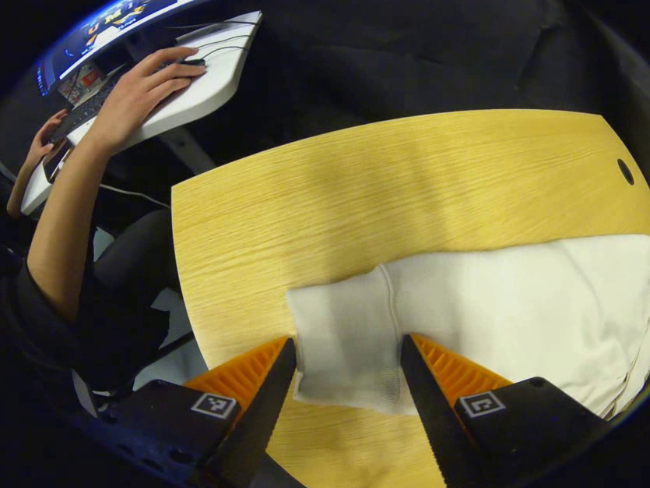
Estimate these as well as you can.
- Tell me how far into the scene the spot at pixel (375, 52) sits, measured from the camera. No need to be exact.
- Approx. 45 cm.
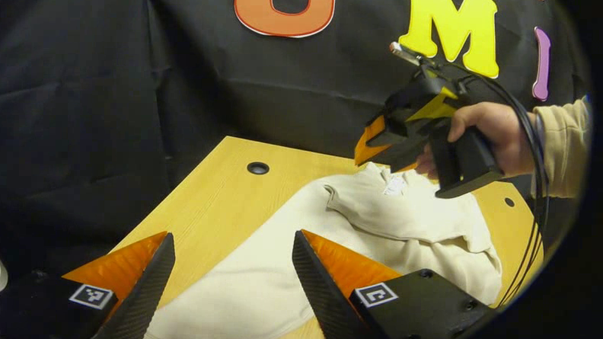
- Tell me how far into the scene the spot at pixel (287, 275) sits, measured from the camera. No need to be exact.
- Approx. 32 cm.
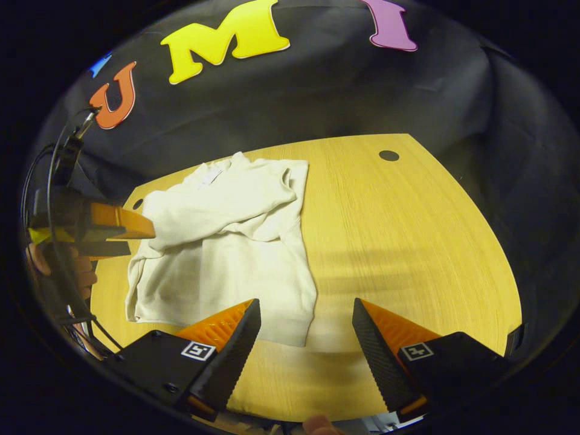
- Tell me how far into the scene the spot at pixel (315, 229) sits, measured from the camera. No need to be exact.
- Approx. 35 cm.
